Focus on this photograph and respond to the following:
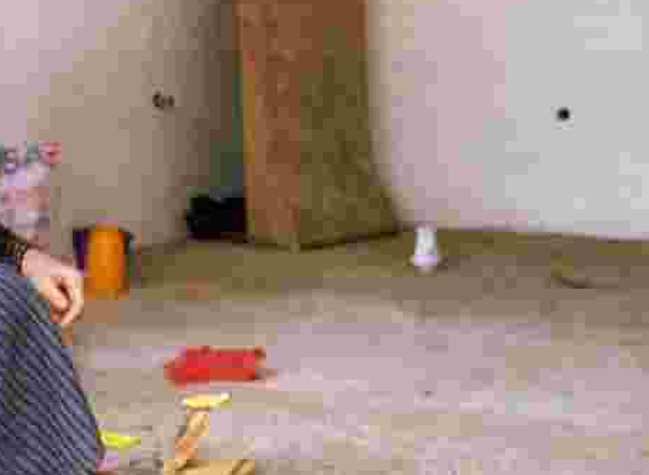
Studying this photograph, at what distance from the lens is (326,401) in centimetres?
297

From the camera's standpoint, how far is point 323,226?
5.52 metres

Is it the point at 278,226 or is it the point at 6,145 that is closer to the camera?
the point at 6,145

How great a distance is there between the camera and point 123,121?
514cm

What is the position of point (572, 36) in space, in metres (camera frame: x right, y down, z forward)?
(1.13, -0.91, 5.87)

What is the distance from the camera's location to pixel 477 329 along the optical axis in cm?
381

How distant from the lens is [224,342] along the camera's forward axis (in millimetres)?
3630

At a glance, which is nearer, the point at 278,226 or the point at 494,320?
the point at 494,320

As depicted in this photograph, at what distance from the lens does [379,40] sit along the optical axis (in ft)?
20.4

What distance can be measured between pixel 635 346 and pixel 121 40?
2.50 metres

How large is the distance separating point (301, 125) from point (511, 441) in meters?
3.07

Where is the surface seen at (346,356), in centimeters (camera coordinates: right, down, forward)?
(6, 31, 345)

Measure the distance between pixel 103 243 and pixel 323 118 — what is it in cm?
164

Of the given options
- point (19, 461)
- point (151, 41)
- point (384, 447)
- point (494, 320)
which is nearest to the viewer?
point (19, 461)

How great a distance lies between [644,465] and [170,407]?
1.04 m

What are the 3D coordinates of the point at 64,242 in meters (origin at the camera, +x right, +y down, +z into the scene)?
(-0.94, 0.02, 4.80)

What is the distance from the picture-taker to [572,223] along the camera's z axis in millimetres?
5959

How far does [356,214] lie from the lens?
577 centimetres

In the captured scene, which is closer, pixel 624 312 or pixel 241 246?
pixel 624 312

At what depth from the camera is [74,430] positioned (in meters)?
1.77

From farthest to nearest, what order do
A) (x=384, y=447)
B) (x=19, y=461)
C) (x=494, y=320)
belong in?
(x=494, y=320) → (x=384, y=447) → (x=19, y=461)

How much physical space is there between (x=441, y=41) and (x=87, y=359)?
10.5 ft

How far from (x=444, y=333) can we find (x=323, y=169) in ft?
6.65
